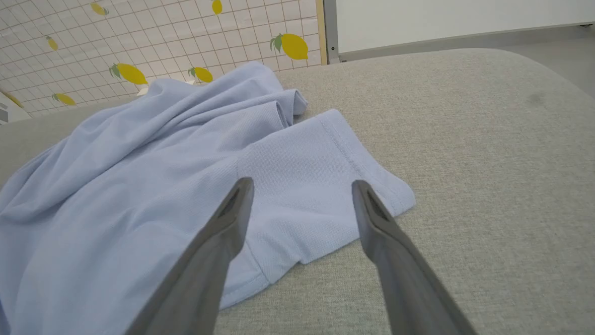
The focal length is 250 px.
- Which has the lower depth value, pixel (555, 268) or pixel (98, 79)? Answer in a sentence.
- In this photo, of pixel (555, 268) and pixel (98, 79), the one closer to the camera is pixel (555, 268).
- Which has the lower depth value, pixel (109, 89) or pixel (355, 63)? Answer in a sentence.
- In this photo, of pixel (109, 89) and pixel (355, 63), the one closer to the camera is pixel (355, 63).
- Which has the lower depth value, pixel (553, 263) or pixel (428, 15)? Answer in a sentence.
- In this photo, of pixel (553, 263) and pixel (428, 15), the one closer to the camera is pixel (553, 263).
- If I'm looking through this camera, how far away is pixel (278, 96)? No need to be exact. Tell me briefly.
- The camera is separated from pixel (278, 96) by 10 inches.
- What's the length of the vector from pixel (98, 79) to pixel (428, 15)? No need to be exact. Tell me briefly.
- Pixel (98, 79) and pixel (428, 15) sit about 48 inches from each other.
